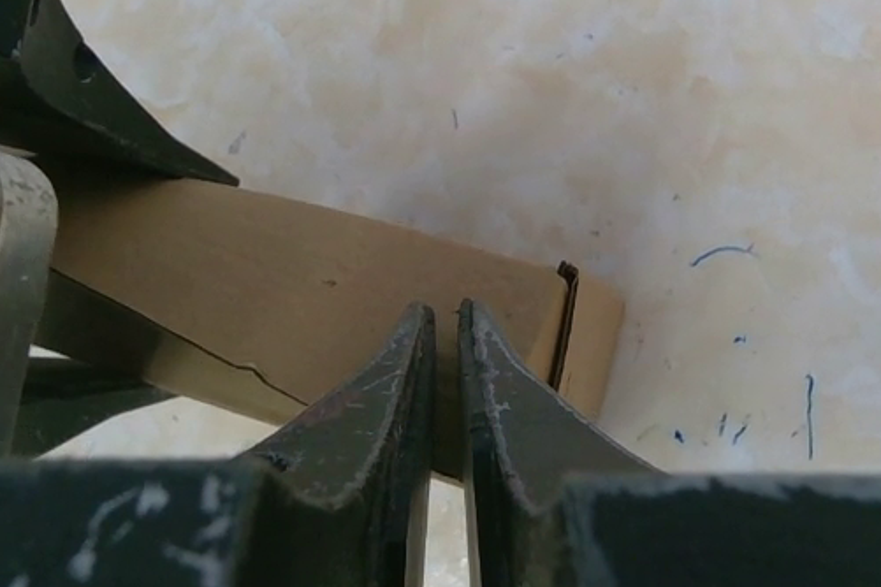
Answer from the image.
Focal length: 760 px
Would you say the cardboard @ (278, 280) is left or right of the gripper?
left
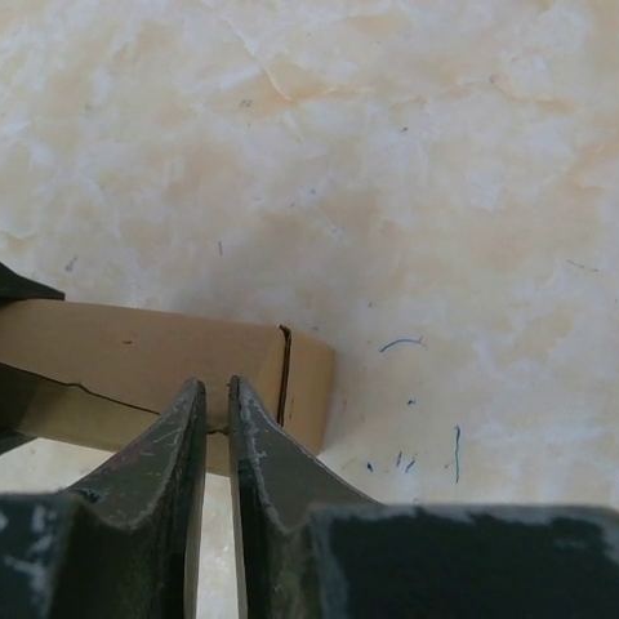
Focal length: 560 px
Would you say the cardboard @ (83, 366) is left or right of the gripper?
left
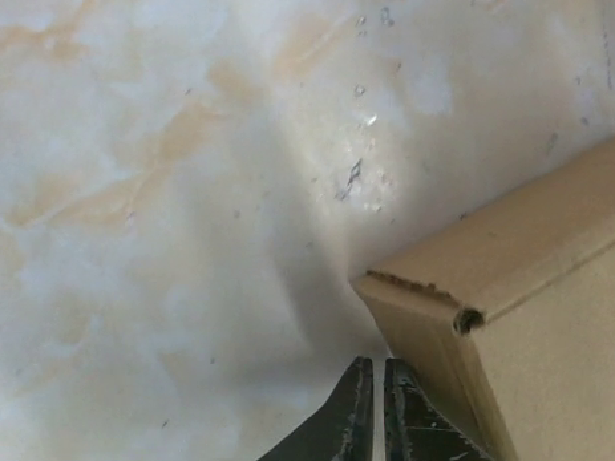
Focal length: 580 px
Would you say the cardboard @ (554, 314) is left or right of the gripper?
right
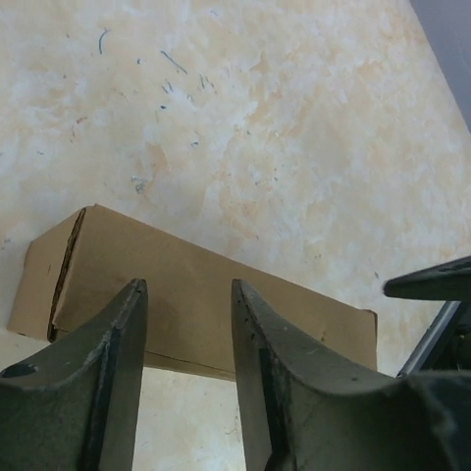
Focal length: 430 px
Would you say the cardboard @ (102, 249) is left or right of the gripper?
left
